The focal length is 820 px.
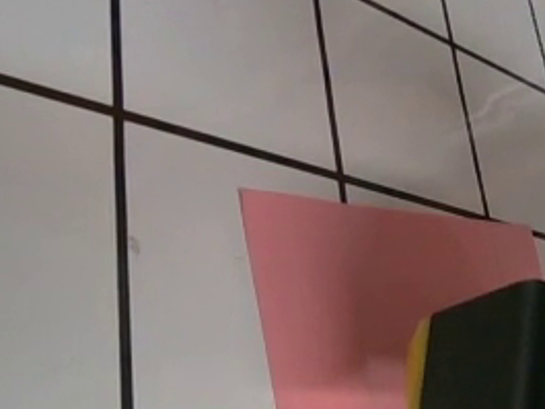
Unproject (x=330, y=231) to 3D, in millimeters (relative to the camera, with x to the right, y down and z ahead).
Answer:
(22, 10, 308)

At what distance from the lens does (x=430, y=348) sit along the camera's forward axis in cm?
24.5

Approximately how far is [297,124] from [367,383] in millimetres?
102

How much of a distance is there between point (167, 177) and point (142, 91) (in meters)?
0.031

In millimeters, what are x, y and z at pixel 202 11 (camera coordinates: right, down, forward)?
(-26, -72, 307)

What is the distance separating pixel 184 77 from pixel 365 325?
0.367ft

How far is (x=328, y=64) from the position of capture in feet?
1.133

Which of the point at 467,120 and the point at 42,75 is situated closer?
the point at 42,75

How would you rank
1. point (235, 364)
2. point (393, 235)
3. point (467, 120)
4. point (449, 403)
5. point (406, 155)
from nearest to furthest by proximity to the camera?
point (449, 403) < point (235, 364) < point (393, 235) < point (406, 155) < point (467, 120)

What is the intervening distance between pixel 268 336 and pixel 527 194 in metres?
0.210

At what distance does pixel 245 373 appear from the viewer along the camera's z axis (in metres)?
0.258

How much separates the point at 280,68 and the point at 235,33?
2.3 cm

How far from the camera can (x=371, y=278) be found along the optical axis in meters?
0.314

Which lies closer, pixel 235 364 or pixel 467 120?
pixel 235 364

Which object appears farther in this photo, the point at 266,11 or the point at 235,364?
the point at 266,11

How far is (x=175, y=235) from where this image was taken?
0.853ft

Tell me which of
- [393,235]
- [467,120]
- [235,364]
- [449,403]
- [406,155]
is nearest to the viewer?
[449,403]

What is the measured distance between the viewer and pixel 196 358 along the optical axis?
247 millimetres

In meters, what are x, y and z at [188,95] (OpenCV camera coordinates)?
(-0.029, -0.038, 0.286)

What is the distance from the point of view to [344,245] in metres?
0.310

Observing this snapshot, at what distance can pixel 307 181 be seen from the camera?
31.0cm

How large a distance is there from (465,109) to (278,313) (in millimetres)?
185

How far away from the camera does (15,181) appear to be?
23.0 centimetres
